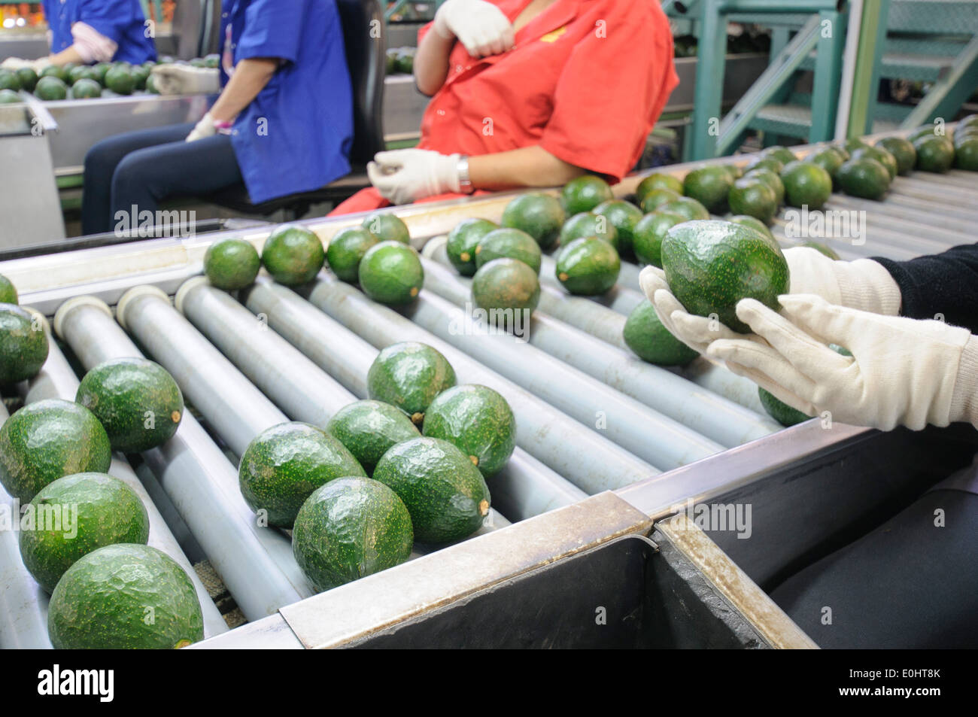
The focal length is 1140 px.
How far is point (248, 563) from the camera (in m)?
0.888
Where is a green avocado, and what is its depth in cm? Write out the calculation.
Location: (290, 469)
Edge pixels: (241, 494), (341, 443)
Apparent size = √((341 − 241)² + (494 − 443)²) = 112 px
True size ≈ 8.7 cm
Depth = focal length × true size / apparent size = 1140 × 8.7 / 112 = 88.6 cm
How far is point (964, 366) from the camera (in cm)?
91.9
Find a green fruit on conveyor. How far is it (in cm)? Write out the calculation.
Location: (124, 603)
Edge pixels: (48, 606), (198, 600)
Apparent size = √((198 − 48)² + (606 − 600)²) = 150 px
True size ≈ 10.0 cm
Depth = focal length × true size / apparent size = 1140 × 10.0 / 150 = 76.0 cm
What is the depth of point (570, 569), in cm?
79.9
